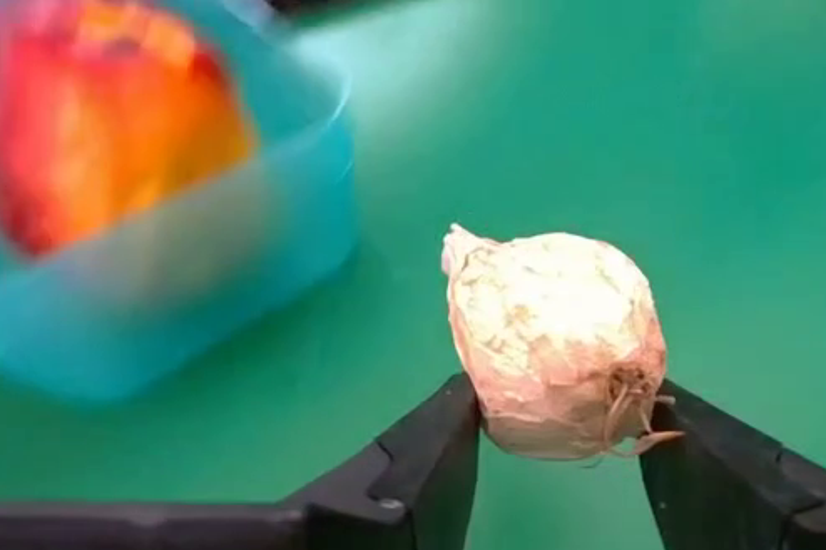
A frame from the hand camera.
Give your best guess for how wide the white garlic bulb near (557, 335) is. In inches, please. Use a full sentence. The real-world width of the white garlic bulb near (557, 335) is close to 1.3 inches.
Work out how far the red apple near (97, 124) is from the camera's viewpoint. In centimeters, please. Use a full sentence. Looking through the camera, the red apple near (97, 124) is about 13.4 centimeters away.
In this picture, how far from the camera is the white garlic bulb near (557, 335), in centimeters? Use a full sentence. The white garlic bulb near (557, 335) appears at a camera distance of 8.7 centimeters.
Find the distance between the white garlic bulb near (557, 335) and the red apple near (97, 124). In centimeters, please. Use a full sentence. Taking depth into account, the white garlic bulb near (557, 335) and the red apple near (97, 124) are 12.9 centimeters apart.
